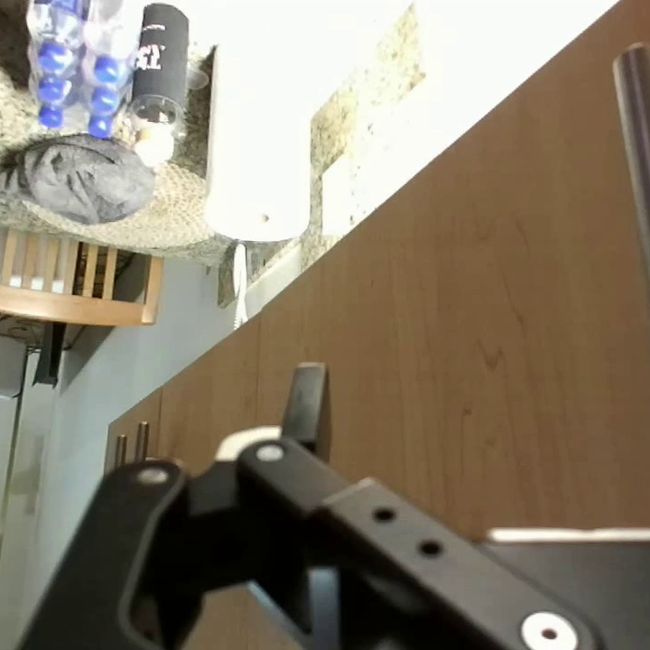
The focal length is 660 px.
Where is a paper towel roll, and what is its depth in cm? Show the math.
Pixel: (259, 116)
Edge pixels: (256, 240), (264, 48)
Apparent size = √((264 − 256)² + (240 − 48)²) = 192 px
True size ≈ 29.5 cm
Distance from the camera = focal length × true size ÷ apparent size = 660 × 29.5 ÷ 192 = 101.4 cm
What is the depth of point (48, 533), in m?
3.441
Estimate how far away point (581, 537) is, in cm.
9.7
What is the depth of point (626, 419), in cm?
21.4
